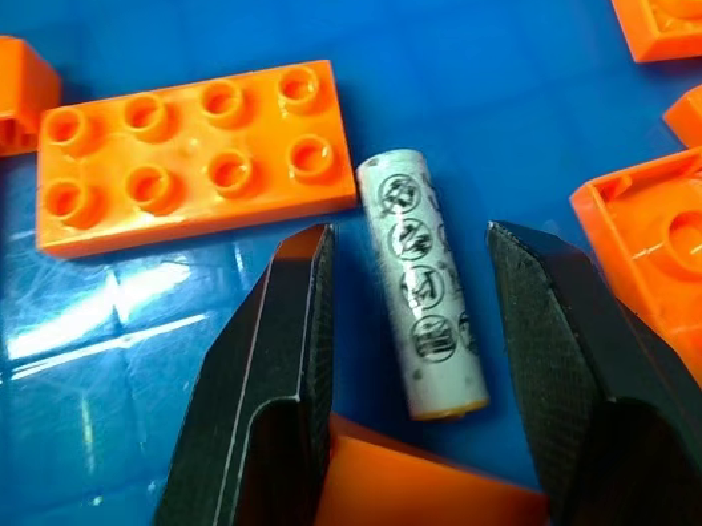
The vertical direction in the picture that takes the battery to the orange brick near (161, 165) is up.
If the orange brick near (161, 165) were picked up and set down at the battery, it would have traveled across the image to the right.
